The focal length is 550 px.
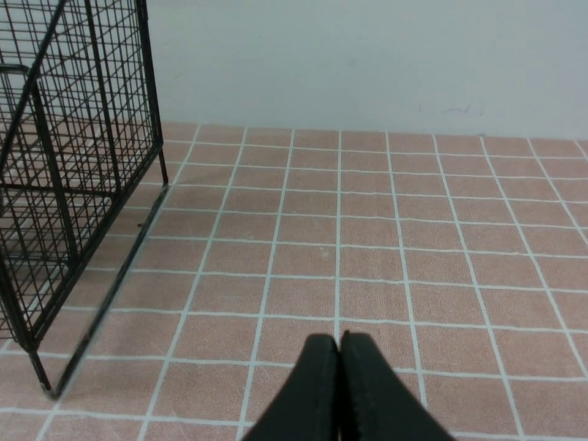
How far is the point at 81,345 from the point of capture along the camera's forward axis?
33.2 centimetres

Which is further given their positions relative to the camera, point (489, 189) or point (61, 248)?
point (489, 189)

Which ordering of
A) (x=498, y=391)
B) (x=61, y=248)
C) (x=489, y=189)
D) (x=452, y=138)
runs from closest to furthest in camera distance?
1. (x=498, y=391)
2. (x=61, y=248)
3. (x=489, y=189)
4. (x=452, y=138)

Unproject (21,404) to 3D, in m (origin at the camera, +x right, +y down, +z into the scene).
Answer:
(-0.142, 0.096, 0.298)

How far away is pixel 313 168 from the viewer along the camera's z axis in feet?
1.681

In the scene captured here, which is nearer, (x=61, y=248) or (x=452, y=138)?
(x=61, y=248)

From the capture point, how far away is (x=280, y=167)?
515mm

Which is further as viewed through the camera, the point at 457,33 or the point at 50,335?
the point at 457,33

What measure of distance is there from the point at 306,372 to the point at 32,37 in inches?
21.33

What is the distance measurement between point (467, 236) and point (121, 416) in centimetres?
27.2

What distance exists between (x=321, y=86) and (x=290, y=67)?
0.119 feet

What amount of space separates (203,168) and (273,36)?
0.143 m

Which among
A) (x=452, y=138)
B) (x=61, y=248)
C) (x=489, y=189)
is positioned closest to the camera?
(x=61, y=248)

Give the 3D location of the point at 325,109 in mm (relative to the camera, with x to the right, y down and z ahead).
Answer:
(32, -113, 568)

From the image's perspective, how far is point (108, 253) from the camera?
40.6cm

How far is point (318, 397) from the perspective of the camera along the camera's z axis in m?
0.086

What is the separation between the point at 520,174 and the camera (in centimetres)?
50.1

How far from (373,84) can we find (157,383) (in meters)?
0.364

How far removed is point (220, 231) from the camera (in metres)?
0.429

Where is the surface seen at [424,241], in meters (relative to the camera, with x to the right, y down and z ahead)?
(0.099, 0.016, 0.417)

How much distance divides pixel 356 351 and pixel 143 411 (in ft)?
0.732

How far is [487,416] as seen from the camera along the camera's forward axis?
286 millimetres

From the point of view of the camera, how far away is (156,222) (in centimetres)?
43.9
